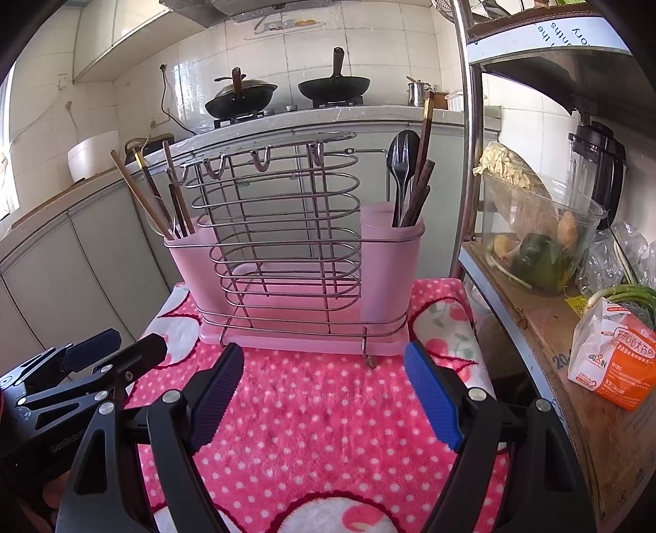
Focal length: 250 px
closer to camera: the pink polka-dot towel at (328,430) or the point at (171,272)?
Looks like the pink polka-dot towel at (328,430).
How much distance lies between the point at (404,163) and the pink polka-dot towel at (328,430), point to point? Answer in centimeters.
Somewhere around 26.5 centimeters.
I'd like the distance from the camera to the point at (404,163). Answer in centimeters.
I'd say 20.6 centimeters.
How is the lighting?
Bright and fairly even
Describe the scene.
A kitchen is seen from behind dark gripper jaws, with a wire dish rack on a pink tray in the middle, standing on a pink polka-dot cloth. Utensils stand in pink holders on either side of the rack, and pans sit on a stove along the tiled wall behind. On the right, a shelf holds a clear bowl of produce, a blender-like appliance and an orange and white bag.
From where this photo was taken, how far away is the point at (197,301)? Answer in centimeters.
The point at (197,301) sits about 28.8 centimeters away.
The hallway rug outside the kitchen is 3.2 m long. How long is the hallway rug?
3.2 m
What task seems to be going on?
Possibly handling utensils or dishes at the drying rack
